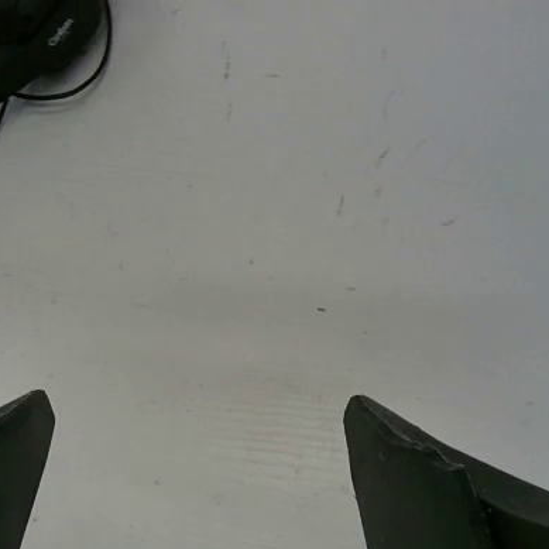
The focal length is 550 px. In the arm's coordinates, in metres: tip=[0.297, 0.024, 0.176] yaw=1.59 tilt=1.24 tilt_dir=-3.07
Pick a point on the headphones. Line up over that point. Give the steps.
Headphones: at (37, 35)
Where the gripper would land: (254, 477)
Offset right in the picture ≈ -0.134 m
Offset up in the picture ≈ 0.280 m
Picture right, in the arm's axes = (cos(yaw), sin(yaw)) = (cos(1.59), sin(1.59)) = (-0.019, 1.000)
Picture up, in the arm's axes = (-sin(yaw), cos(yaw)) = (-1.000, -0.019)
Move = offset right * picture right + offset up * picture up = -0.134 * (-0.019, 1.000) + 0.280 * (-1.000, -0.019) = (-0.277, -0.139) m
Goal = tip + move = (0.297, 0.024) + (-0.277, -0.139) = (0.020, -0.115) m
Distance to move = sqrt((-0.277)^2 + (-0.139)^2) = 0.310 m
Lined up already (within 0.02 m)? 0.310 >= 0.02, so no
